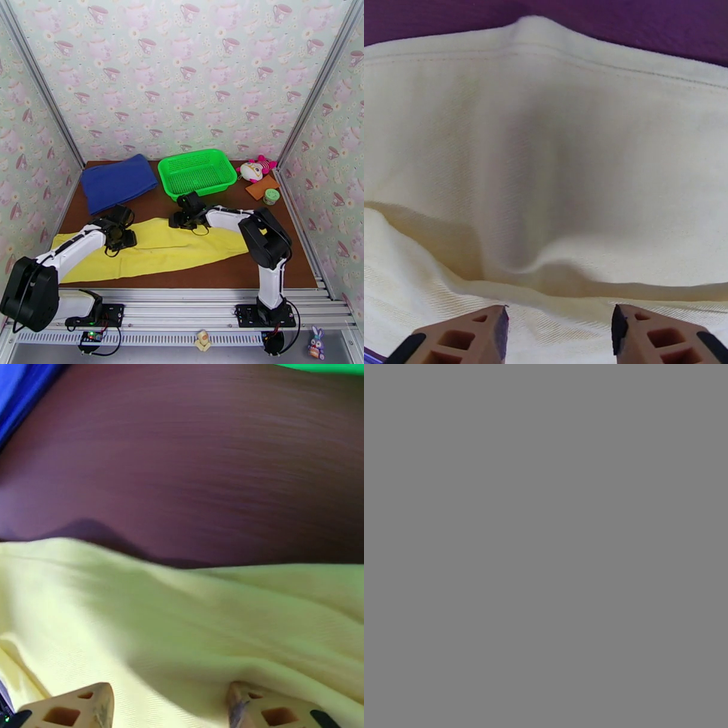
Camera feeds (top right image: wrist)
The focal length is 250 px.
How far should I advance the hand so its fingertips are level with the trousers at 575,167?
[1] 50mm
[2] 193mm
[3] 98mm
[4] 379mm

[1] 50mm

tell me up or down in the wrist image to point at the trousers at 575,167
[1] down
[2] up

[2] up

how much do we shift the wrist sideways to center the fingers on the trousers at 575,167
(in millimetres) Roughly is fine.

right by 3mm

